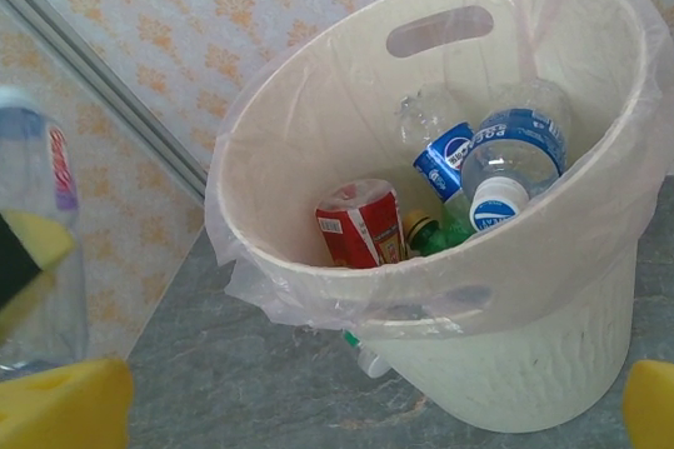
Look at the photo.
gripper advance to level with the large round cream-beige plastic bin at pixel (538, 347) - 6.0 inches
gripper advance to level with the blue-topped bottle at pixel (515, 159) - 8.0 inches
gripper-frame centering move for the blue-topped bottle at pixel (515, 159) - Right by 3.2 inches, down by 1.3 inches
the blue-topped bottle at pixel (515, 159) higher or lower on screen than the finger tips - Higher
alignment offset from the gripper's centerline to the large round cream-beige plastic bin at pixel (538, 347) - Right by 3.7 inches, down by 5.2 inches
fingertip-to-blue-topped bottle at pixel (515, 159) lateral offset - Right by 3.2 inches
